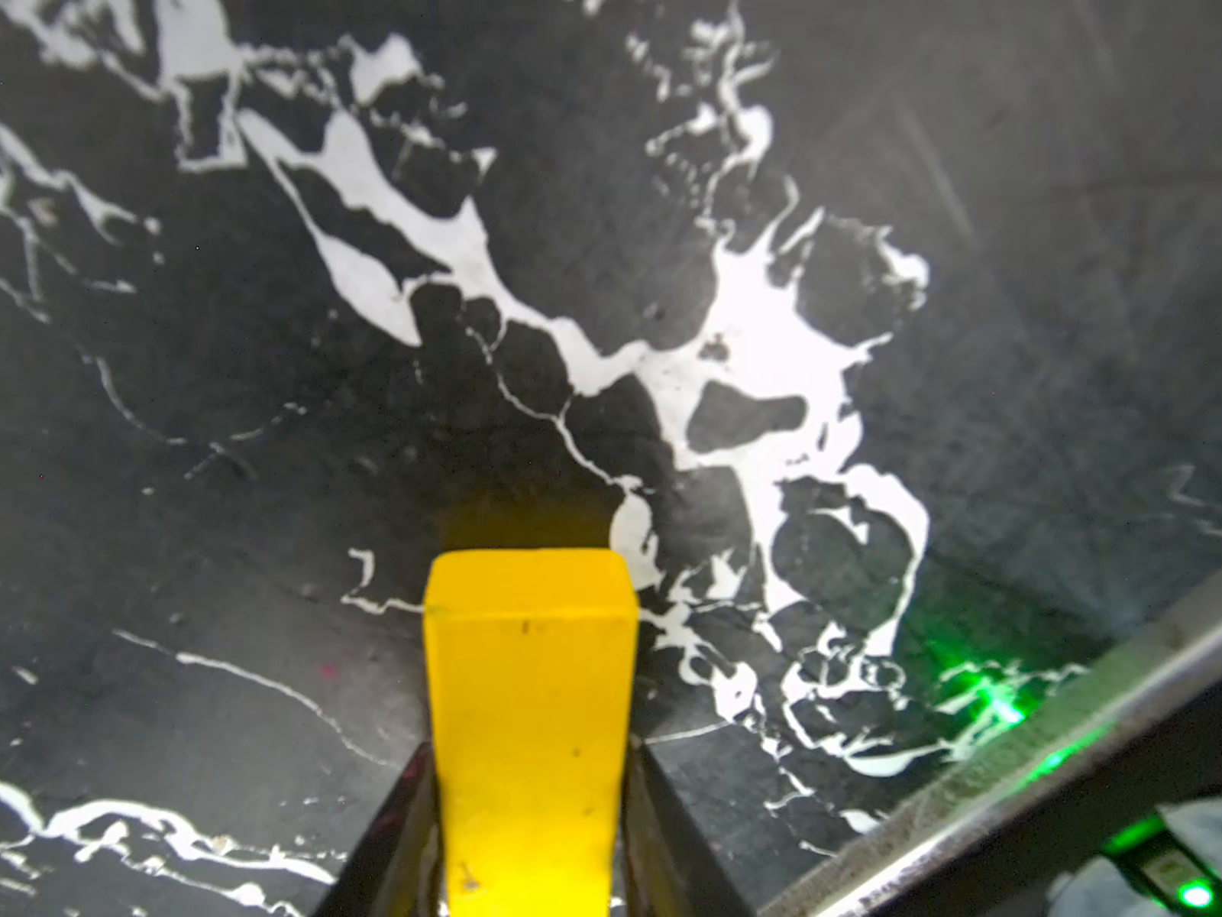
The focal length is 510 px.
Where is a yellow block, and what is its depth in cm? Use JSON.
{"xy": [528, 616], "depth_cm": 6.9}
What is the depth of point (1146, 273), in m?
0.071
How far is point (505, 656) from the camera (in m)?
0.071
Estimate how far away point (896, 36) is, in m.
0.059
